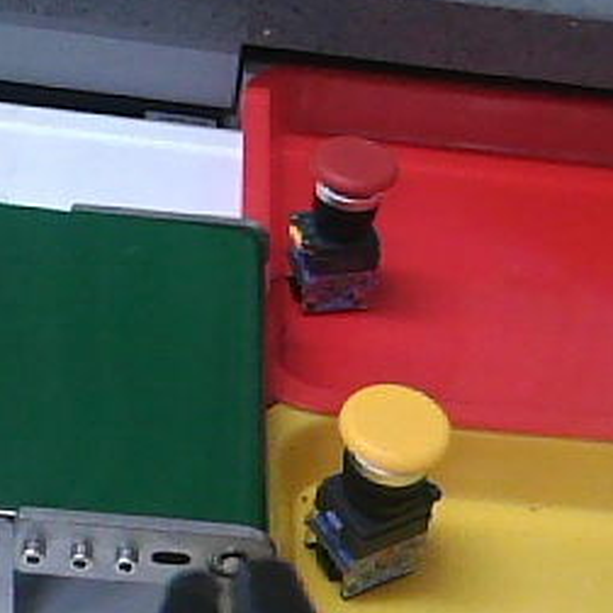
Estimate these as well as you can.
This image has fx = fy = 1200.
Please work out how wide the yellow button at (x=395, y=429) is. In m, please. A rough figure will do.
0.04 m.
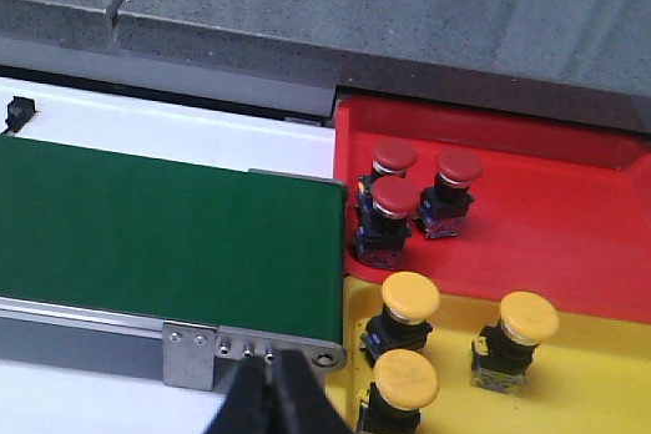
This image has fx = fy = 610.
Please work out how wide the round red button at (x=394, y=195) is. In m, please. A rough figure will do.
0.04 m.
